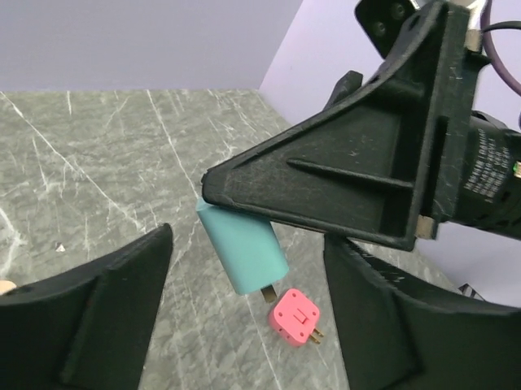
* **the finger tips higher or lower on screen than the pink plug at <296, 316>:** higher
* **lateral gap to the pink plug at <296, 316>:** right by 53 mm
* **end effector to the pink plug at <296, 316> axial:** 62 mm
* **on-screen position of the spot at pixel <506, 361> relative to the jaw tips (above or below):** below
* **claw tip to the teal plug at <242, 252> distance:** 19 mm
